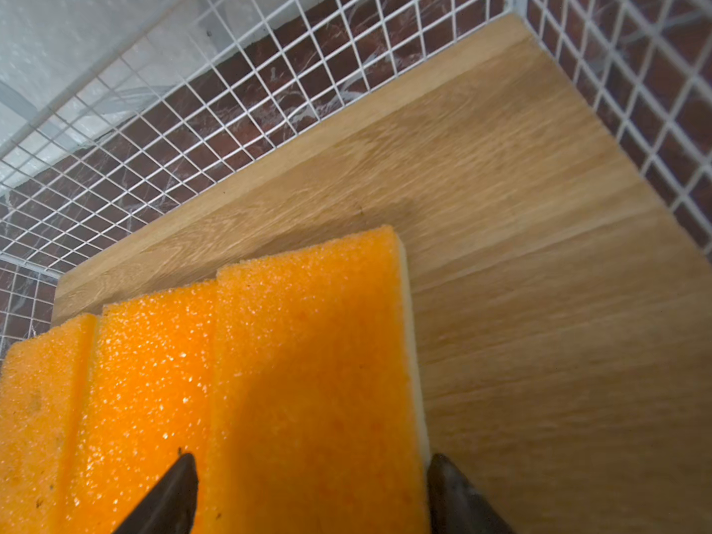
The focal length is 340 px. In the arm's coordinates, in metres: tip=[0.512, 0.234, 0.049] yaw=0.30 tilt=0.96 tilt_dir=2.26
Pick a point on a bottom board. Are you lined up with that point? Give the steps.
Bottom board: at (566, 285)
Where the gripper would land if it went straight down: (302, 468)
Offset right in the image ≈ 0.076 m
Offset up in the image ≈ 0.046 m
Image right, in the arm's axes = (cos(yaw), sin(yaw)) = (cos(0.30), sin(0.30)) = (0.955, 0.296)
Image up, in the arm's axes = (-sin(yaw), cos(yaw)) = (-0.296, 0.955)
Move = offset right * image right + offset up * image up = 0.076 * (0.955, 0.296) + 0.046 * (-0.296, 0.955) = (0.059, 0.066) m
Target = tip + move = (0.512, 0.234) + (0.059, 0.066) = (0.571, 0.300) m
Distance to move = sqrt(0.059^2 + 0.066^2) = 0.089 m
Lined up (within 0.02 m)? 0.089 >= 0.02, so no
